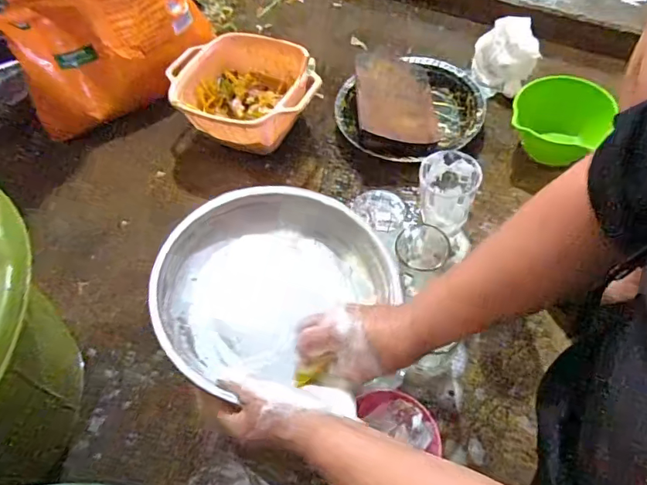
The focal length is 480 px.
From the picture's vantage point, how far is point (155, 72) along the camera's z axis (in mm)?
964

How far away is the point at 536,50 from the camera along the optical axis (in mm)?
832

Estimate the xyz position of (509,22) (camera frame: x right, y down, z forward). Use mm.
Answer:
(355, -422, 886)

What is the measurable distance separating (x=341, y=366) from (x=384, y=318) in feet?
0.204

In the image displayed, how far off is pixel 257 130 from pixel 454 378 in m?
0.519

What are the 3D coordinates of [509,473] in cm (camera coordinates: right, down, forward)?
(23.1, 28.7, 58.8)

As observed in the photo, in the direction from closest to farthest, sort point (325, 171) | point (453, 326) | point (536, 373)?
point (453, 326), point (536, 373), point (325, 171)

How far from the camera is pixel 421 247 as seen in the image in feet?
2.298

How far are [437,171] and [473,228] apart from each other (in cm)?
16.1

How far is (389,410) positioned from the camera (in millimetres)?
589

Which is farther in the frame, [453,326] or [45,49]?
[45,49]

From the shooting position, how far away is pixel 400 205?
691 millimetres

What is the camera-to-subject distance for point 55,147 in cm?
93.8

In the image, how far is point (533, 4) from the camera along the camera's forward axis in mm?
1005

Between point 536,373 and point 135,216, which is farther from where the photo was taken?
point 135,216

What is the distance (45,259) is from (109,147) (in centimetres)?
25.5

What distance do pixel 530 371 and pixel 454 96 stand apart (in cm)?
54.8

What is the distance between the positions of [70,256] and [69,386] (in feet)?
0.814

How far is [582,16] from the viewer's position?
954 millimetres

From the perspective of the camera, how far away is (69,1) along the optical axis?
876 millimetres

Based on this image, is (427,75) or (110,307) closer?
(110,307)

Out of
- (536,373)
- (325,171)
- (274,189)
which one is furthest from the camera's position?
(325,171)

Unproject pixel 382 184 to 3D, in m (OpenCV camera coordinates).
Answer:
(0.108, -0.106, 0.866)
